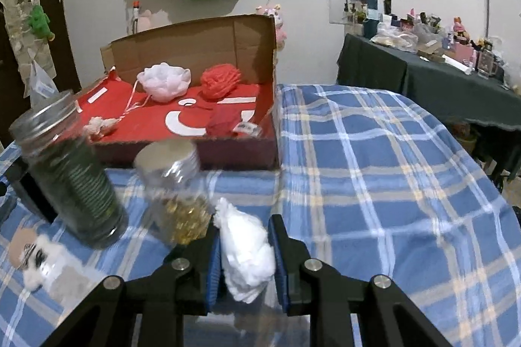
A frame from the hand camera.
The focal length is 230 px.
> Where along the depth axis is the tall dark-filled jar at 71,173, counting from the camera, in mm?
126 millimetres from the camera.
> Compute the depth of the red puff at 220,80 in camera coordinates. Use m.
Estimated at 0.368 metres.
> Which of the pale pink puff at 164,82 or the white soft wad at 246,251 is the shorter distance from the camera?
The white soft wad, it seems.
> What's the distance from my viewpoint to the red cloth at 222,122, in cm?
About 26.1 centimetres.
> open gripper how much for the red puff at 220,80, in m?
Looks like 0.082 metres.
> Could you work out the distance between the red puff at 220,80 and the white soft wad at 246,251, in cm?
That's roughly 33.0 centimetres.
